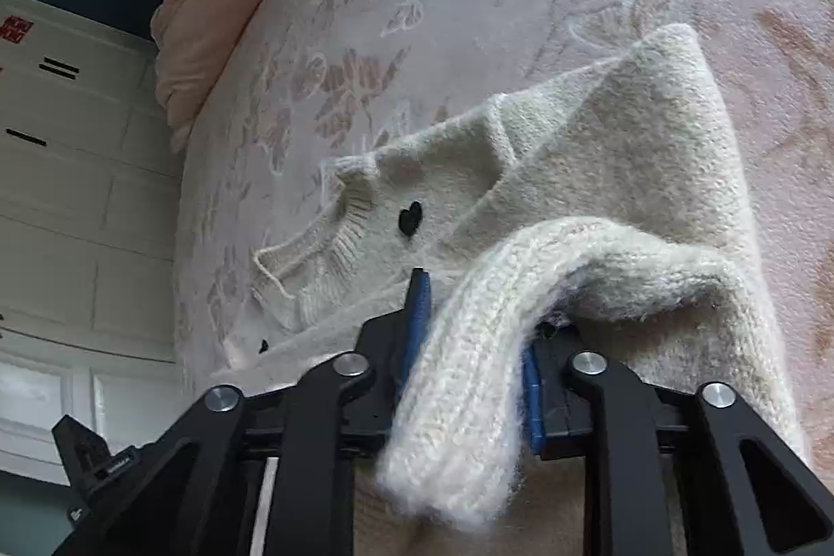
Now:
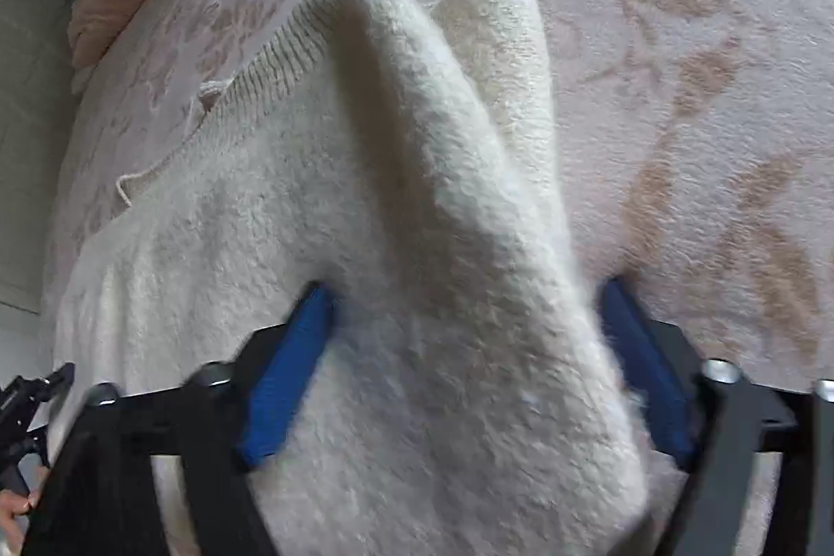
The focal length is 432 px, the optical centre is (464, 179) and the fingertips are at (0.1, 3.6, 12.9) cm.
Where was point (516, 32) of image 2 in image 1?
[708, 120]
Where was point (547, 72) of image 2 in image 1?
[739, 158]
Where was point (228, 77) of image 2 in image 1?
[364, 149]
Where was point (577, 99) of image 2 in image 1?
[762, 174]
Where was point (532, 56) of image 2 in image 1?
[727, 147]
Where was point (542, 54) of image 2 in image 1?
[732, 139]
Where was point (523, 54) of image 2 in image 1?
[720, 146]
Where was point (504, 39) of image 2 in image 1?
[699, 129]
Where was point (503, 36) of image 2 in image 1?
[697, 127]
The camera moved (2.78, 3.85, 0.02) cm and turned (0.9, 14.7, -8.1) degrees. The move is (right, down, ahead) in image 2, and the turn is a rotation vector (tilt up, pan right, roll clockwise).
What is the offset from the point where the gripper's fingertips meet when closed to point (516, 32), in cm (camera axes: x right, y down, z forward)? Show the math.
Match in image 1: (708, 120)
Lens distortion: significant, but it mostly cancels in the depth
Without the rotation = (708, 120) rotated by (-0.9, -14.7, 8.1) degrees = (582, 157)
Disparity in y = 157 - 32 = 125 px
Pixels from centre = 157 - 179 = -22 px
Depth = (focal length * move down - pixels from centre * move ahead) / disparity = (432 * 3.85 - (-22) * 0.02) / 125 = (1663.2 - (-0.44)) / 125 = 1663.64 / 125 = 13.3 cm
Right of the camera ~ 1.7 cm
Down from the camera ~ -4.7 cm
From the fingertips = (right, down, depth) - fingertips = (1.7, -4.7, 13.3) - (0.1, 3.6, 12.9) = (1.6, -8.3, 0.4) cm
Between the fingers? no
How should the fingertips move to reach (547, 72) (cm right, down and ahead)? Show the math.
Match in image 1: (739, 158)
Lens distortion: significant, but it mostly cancels in the depth
Without the rotation = (739, 158) rotated by (-0.9, -14.7, 8.1) degrees = (603, 194)
Disparity in y = 194 - 72 = 122 px
Pixels from centre = 194 - 179 = 15 px
Depth = (focal length * move down - pixels from centre * move ahead) / disparity = (432 * 3.85 - 15 * 0.02) / 122 = (1663.2 - 0.3) / 122 = 1662.9 / 122 = 13.6 cm
Right of the camera ~ 2.7 cm
Down from the camera ~ -3.5 cm
From the fingertips = (right, down, depth) - fingertips = (2.7, -3.5, 13.6) - (0.1, 3.6, 12.9) = (2.6, -7.1, 0.7) cm
Between the fingers? no
